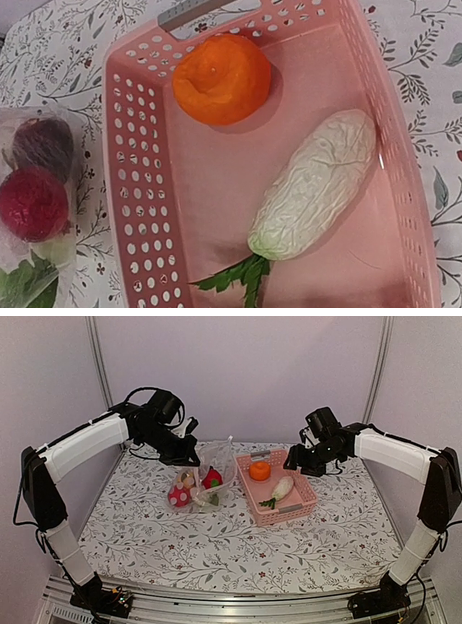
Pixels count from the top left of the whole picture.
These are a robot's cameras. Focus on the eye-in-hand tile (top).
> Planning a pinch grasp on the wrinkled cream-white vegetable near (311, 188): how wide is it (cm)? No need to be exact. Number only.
5
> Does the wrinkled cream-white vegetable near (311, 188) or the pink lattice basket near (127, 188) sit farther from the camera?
pink lattice basket
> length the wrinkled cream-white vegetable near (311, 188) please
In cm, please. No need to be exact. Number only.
12
